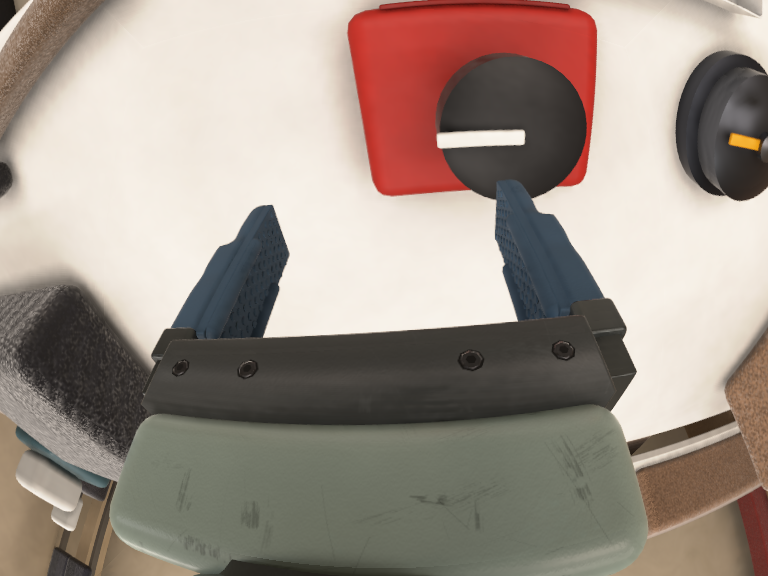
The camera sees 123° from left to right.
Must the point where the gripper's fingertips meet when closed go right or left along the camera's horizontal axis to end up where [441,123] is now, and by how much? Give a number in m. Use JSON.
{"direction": "right", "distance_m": 0.034}

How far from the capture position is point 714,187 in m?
0.31

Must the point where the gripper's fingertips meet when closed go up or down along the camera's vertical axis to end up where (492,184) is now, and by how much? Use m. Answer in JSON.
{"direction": "up", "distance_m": 0.038}

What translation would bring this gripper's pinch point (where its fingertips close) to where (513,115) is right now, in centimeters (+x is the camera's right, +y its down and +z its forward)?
(7.7, -7.3, 3.6)

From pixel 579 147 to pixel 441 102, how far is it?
0.10m

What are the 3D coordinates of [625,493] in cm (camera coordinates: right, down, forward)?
(3.5, 3.0, 3.7)

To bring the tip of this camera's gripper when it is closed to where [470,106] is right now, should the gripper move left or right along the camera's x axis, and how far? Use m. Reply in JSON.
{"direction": "right", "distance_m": 0.050}

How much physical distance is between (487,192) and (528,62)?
0.299 feet

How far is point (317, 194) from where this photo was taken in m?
0.40

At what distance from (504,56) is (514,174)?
0.08 meters

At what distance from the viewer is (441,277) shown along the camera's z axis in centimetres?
47.1

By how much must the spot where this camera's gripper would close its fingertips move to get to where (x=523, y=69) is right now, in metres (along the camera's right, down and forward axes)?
(0.080, -0.097, 0.018)

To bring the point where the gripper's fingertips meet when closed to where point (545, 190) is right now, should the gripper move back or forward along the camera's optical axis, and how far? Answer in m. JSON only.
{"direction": "forward", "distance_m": 0.072}

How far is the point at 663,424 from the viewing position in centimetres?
82.9

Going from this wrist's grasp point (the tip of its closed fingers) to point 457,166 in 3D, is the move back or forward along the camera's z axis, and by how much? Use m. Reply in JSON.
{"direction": "forward", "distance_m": 0.065}

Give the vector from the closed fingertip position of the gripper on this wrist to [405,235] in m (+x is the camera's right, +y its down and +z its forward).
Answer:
(0.025, -0.034, 0.279)

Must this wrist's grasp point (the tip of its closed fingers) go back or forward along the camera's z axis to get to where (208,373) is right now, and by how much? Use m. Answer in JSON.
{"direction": "back", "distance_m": 0.084}

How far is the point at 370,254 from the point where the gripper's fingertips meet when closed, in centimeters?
30.1

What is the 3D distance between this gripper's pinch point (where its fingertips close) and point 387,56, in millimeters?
180

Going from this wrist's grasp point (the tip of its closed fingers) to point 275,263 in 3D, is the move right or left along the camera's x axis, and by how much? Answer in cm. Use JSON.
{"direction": "left", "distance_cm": 4.7}
